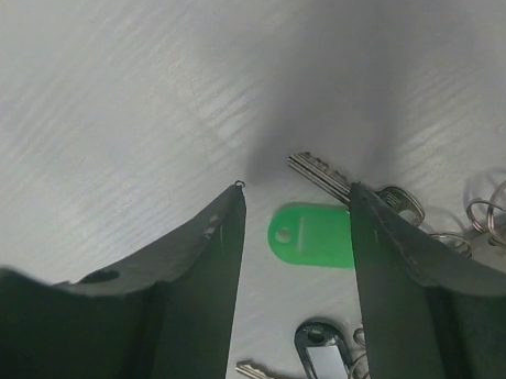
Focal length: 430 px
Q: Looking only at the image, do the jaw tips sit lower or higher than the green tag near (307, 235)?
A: Higher
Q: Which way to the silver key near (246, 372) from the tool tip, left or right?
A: Left
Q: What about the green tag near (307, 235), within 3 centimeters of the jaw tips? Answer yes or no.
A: Yes
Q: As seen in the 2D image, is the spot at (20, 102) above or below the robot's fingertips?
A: Above
